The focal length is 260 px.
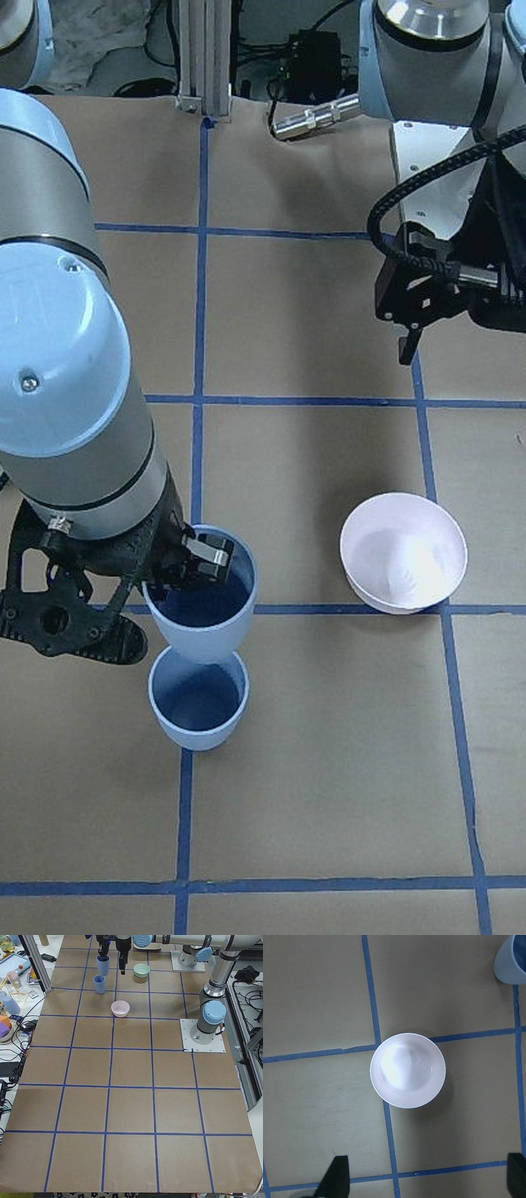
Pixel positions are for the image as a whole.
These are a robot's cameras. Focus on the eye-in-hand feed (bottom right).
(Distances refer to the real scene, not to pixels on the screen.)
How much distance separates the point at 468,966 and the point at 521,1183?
14.91 inches

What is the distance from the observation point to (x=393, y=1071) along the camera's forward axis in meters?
0.45

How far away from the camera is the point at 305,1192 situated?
0.49 metres

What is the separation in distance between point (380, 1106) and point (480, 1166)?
0.22m

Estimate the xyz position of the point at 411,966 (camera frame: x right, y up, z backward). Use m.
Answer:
(0.028, 0.166, -0.428)

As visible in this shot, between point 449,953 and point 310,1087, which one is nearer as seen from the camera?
point 449,953

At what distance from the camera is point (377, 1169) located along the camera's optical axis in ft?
1.57

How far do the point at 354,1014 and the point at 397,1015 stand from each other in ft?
0.24

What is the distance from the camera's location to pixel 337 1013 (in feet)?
1.46

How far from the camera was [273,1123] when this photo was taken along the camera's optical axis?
1.557ft

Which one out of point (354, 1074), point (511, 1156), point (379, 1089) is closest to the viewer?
point (511, 1156)

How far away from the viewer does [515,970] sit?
35.0 cm

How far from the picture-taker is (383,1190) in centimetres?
48.5

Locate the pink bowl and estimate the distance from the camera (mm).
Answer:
(408, 1070), 450 mm

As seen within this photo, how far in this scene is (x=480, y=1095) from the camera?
0.45 m

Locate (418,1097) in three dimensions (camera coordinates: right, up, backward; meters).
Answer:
(0.041, -0.051, -0.435)

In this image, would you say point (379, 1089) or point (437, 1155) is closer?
point (379, 1089)

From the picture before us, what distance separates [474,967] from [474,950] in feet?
0.09
